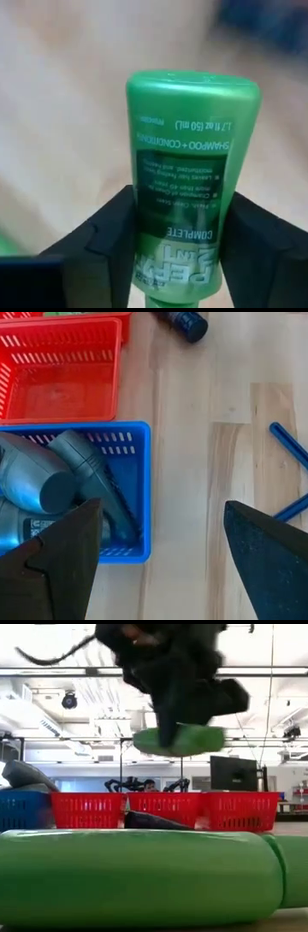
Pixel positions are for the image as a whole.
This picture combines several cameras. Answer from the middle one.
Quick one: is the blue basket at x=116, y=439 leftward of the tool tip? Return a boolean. true
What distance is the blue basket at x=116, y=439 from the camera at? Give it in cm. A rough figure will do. 28 centimetres
